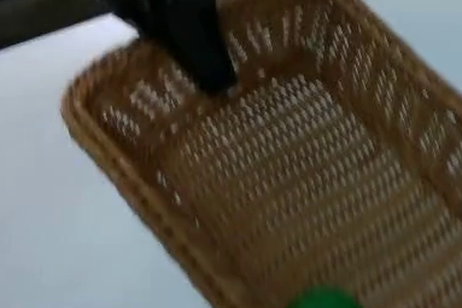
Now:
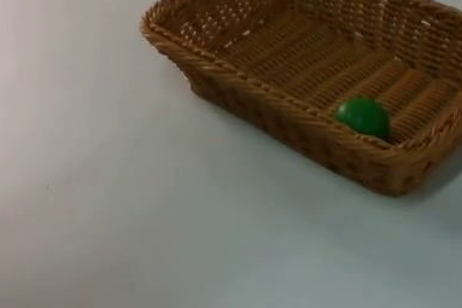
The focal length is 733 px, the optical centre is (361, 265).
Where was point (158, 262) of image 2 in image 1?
out of view
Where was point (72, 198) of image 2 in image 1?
out of view
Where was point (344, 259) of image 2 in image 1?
out of view
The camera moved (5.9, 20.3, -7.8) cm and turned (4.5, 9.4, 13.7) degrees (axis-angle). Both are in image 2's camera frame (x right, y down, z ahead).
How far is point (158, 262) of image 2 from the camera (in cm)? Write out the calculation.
In image 1: out of view, so can't triangulate
Depth ≈ 52.4 cm
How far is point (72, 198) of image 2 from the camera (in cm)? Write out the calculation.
In image 1: out of view, so can't triangulate
Depth ≈ 57.1 cm
